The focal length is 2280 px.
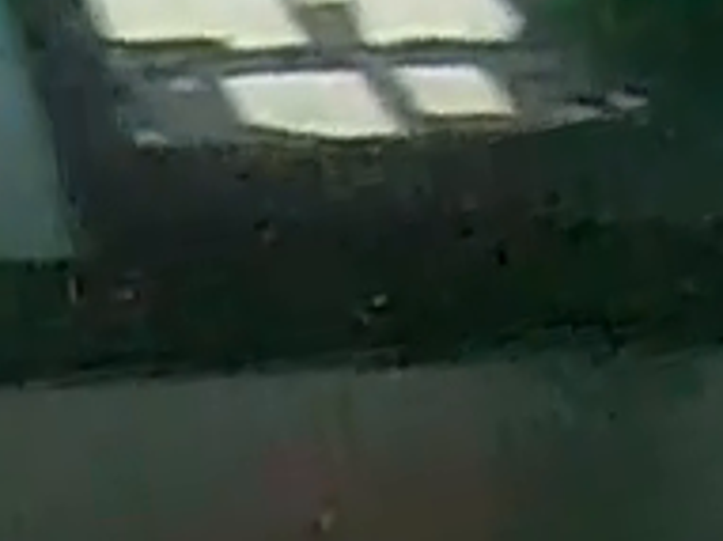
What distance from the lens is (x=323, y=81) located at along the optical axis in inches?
26.39

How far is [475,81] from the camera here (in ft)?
2.231

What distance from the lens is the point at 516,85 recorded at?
2.230 ft

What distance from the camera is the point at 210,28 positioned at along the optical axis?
0.687m

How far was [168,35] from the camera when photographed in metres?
0.681

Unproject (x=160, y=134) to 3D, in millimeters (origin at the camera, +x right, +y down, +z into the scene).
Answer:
(-56, -38, 638)

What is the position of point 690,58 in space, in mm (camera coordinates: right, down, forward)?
(154, -99, 1075)

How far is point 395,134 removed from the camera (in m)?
0.657

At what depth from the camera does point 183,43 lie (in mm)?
678

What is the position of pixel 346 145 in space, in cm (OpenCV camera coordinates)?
(-0.4, -3.6, 65.0)

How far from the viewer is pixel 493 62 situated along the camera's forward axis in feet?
2.258

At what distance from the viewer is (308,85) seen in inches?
26.17
